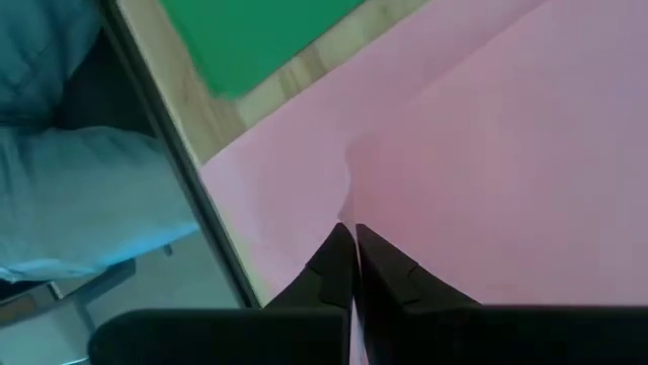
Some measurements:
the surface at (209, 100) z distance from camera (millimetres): 216
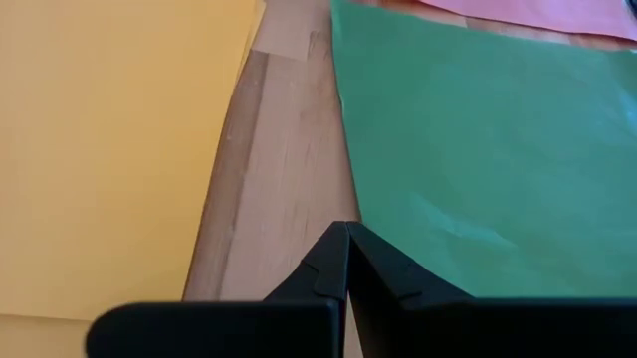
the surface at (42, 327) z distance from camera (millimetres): 120
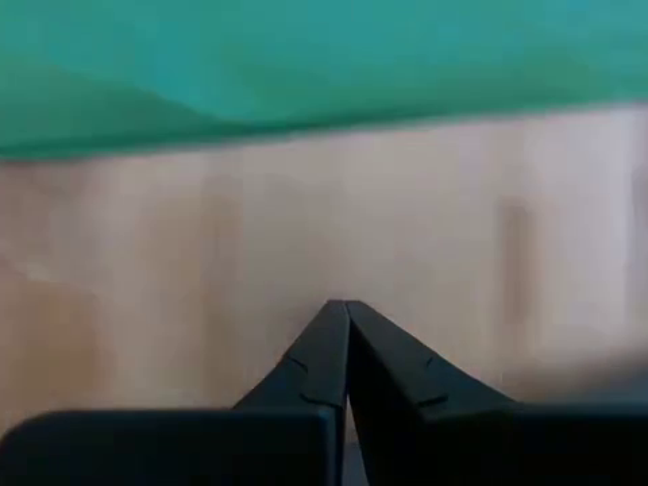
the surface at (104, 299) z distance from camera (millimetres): 96
